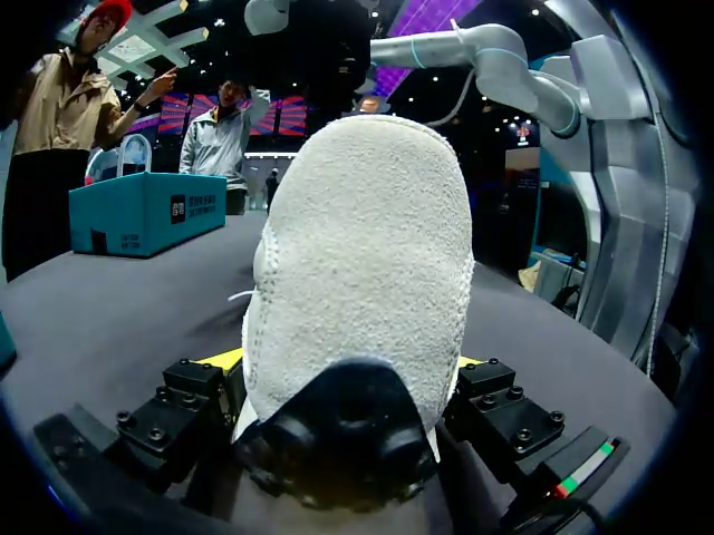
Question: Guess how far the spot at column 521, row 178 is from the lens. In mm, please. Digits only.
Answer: 3122

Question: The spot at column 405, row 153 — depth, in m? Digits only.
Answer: 0.064

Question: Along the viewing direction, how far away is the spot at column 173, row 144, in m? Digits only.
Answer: 3.793

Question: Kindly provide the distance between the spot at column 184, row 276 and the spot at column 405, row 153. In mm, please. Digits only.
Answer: 291

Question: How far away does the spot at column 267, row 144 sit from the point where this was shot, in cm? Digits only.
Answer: 488.4

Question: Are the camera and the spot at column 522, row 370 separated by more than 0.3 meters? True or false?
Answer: False.

